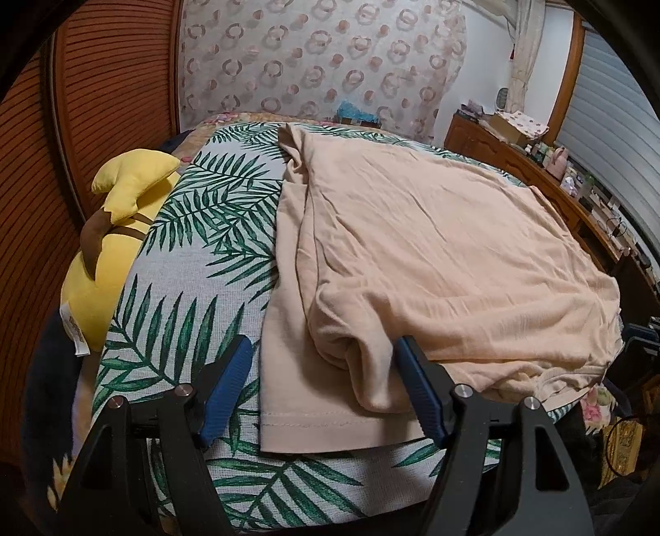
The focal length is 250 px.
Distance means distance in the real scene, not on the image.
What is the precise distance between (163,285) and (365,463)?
14.9 centimetres

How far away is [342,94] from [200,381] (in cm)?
217.7

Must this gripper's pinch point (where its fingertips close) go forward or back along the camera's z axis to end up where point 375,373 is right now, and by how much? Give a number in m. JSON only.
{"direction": "back", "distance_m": 0.025}

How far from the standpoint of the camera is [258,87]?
152.9 centimetres

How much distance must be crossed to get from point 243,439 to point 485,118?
2.351 meters

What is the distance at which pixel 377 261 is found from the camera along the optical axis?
0.512 feet

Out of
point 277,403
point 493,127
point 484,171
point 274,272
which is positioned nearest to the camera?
point 277,403

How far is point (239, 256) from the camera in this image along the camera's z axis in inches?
6.38

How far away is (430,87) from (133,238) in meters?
2.324

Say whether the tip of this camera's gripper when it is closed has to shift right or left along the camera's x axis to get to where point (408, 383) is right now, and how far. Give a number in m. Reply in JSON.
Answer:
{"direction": "right", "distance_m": 0.035}

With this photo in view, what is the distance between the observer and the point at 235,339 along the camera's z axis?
10.6 centimetres

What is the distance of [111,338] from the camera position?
10.6 centimetres

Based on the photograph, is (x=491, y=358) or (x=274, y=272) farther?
(x=274, y=272)

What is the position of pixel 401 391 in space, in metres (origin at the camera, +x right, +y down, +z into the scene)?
(0.036, 0.053, 0.107)

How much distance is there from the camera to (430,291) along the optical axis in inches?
5.77

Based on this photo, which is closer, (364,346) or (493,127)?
(364,346)

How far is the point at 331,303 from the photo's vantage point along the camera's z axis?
4.71 inches

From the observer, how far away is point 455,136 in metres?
1.806

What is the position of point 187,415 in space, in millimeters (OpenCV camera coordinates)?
(-42, 43, 62)

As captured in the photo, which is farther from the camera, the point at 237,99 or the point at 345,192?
the point at 237,99

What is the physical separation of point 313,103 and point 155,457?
2183mm

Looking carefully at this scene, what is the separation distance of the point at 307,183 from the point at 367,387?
0.586 feet

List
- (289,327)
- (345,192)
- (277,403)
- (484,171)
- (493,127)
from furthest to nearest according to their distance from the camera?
(493,127)
(484,171)
(345,192)
(289,327)
(277,403)

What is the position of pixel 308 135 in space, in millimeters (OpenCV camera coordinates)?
(-19, -177, 282)

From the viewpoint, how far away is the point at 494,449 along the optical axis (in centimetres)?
9.9

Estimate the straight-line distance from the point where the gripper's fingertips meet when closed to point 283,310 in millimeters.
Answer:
28

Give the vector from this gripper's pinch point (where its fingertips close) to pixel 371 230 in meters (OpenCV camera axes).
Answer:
(0.033, -0.068, 0.046)
